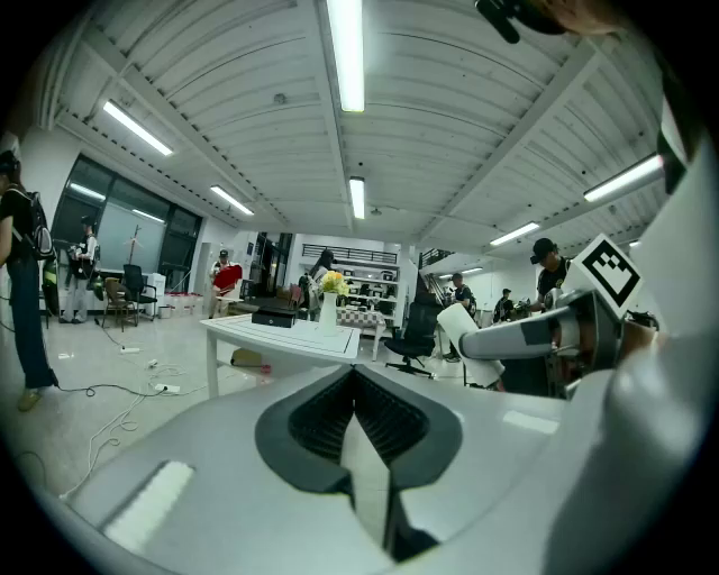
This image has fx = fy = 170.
Q1. closer one? the spot at (434, 153) / the spot at (383, 270)
A1. The spot at (434, 153)

Q2. Which is the closer of the two, the spot at (473, 282) or the spot at (415, 337)?
A2. The spot at (415, 337)

Q3. What's the distance between the spot at (399, 291) and the spot at (383, 270)? Roughly is fine.
A3. Approximately 0.7 m

Q4. From where this photo was taken, how far away is the spot at (399, 291)? Roughly is fine.
A4. Approximately 4.3 m

